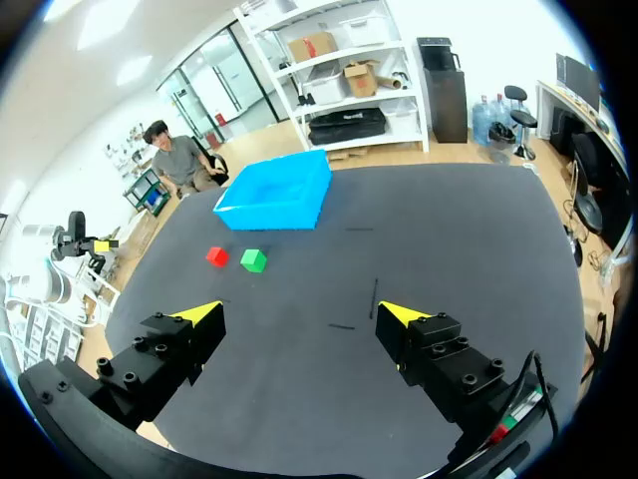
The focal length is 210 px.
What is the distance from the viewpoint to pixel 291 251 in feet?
1.216

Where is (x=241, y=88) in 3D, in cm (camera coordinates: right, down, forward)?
(-119.4, -261.4, 303.9)

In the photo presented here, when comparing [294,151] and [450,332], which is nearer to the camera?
[450,332]

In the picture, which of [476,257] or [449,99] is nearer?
[476,257]

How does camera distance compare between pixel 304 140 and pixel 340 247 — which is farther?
pixel 304 140

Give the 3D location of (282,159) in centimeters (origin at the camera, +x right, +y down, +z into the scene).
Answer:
(-5.8, -16.9, 46.5)

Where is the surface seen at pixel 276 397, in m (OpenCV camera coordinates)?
(-0.040, 0.215, 0.211)

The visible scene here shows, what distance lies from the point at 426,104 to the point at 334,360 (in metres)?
2.130

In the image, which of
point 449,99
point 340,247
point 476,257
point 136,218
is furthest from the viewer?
point 136,218

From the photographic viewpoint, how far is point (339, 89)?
133.3 centimetres

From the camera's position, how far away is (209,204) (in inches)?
25.18

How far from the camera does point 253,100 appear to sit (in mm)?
3219

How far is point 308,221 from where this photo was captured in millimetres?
370

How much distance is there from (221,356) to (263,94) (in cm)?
382.7

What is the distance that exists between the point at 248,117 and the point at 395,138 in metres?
3.050

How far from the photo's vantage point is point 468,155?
4.256 feet

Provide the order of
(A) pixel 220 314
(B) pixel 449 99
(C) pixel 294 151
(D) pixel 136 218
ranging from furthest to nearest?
(D) pixel 136 218 → (C) pixel 294 151 → (B) pixel 449 99 → (A) pixel 220 314

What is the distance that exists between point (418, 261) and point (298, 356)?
8.20 inches

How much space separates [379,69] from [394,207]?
5.816 feet

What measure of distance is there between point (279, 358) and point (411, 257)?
232 millimetres

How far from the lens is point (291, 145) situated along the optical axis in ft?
8.215

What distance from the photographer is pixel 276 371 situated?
0.238 meters

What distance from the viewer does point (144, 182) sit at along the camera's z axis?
10.061ft
